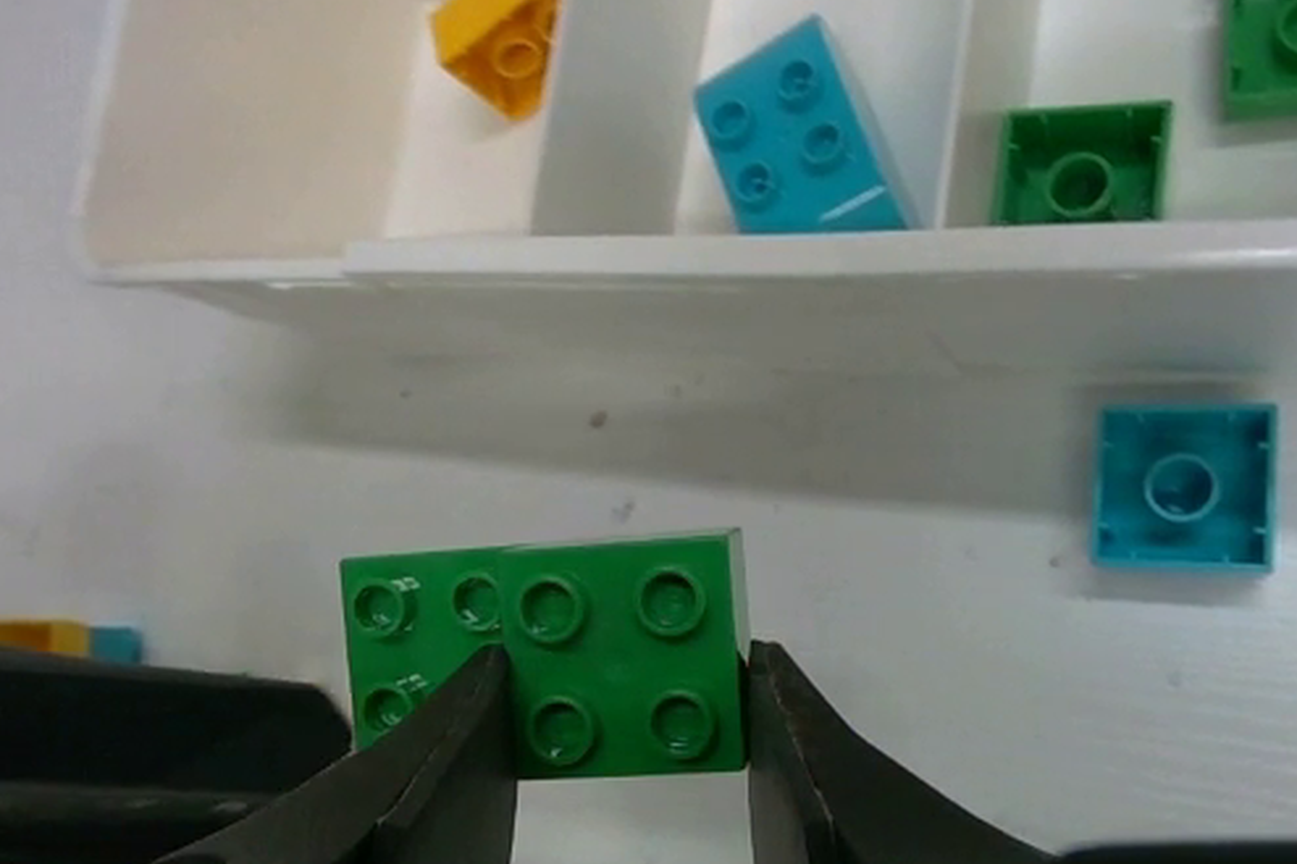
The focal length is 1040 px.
Working up from the photo's lower edge, would the green lego located at [623, 631] be met sooner than the yellow brick located at [494, 27]? yes
Scanning the photo from top to bottom, which of the green lego located at [623, 631] or the yellow brick located at [494, 27] would you reach last? the green lego
If depth is the z coordinate along the optical axis, pointing away from the lens, is the depth of the yellow brick located at [494, 27] higher than that of the green lego located at [623, 631]? yes
